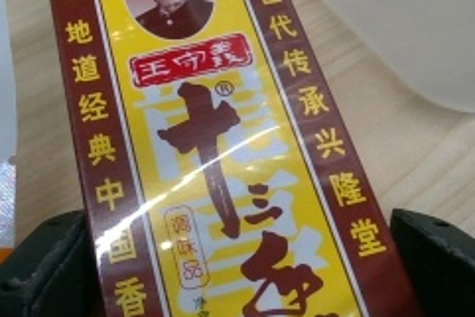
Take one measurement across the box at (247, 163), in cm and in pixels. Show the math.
True span ≈ 5.8 cm
Edges: (83, 193), (350, 145)
Span in pixels = √((350 - 83)² + (193 - 145)²) = 271 px
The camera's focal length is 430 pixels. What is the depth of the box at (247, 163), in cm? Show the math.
Distance from the camera = focal length × true span / span in pixels = 430 × 5.8 / 271 = 9.2 cm
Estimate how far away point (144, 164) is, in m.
0.09
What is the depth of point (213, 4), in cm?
10.7
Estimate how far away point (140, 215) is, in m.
0.09
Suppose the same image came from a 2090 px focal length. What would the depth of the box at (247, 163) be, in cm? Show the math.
Distance from the camera = focal length × true span / span in pixels = 2090 × 5.8 / 271 = 44.7 cm
